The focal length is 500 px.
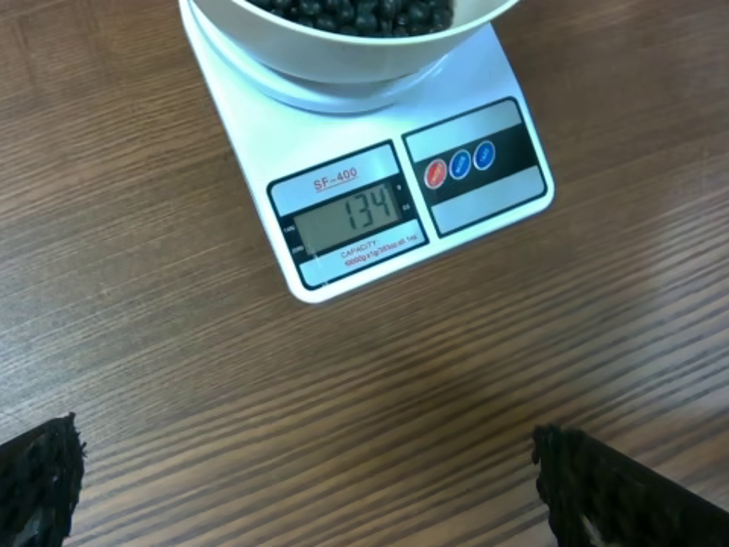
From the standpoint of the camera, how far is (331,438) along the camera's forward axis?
0.808 feet

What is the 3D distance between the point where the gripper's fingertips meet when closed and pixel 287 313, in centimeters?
15.7

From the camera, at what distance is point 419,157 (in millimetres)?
251

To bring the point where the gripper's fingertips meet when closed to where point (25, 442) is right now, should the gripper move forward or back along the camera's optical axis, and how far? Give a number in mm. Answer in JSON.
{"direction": "back", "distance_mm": 20}

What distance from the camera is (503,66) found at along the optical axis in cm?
26.5

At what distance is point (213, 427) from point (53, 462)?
0.524 feet

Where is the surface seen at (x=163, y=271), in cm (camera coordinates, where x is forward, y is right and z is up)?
(23.7, -10.0, 0.1)

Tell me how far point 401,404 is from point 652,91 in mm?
242

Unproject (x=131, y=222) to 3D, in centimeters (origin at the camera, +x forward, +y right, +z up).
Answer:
(23.6, -11.6, 2.5)

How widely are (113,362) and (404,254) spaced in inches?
5.96

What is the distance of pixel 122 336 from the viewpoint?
229 millimetres

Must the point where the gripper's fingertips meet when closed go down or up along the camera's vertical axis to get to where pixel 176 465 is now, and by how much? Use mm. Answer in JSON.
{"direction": "down", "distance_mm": 58}

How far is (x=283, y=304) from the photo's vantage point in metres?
0.248

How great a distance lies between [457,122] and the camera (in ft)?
0.842

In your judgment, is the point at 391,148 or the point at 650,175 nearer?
the point at 391,148

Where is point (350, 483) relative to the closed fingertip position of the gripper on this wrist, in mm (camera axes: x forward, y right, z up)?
(151, 2, -71)

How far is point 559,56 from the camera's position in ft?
0.985

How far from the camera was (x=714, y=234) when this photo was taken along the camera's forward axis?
0.309 metres

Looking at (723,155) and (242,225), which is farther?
(723,155)

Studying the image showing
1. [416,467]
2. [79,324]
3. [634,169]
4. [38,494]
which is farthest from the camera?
[634,169]

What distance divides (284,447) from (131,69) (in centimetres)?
20.8

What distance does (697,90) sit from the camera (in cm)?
31.9

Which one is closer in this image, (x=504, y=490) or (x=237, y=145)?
(x=237, y=145)

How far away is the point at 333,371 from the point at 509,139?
5.95 inches

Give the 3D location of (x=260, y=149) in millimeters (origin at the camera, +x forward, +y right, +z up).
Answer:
(232, -50, 59)

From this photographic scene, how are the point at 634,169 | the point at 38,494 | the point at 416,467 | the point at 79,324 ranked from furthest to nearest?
the point at 634,169 > the point at 416,467 > the point at 79,324 > the point at 38,494

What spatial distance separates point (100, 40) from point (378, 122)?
15.0 cm
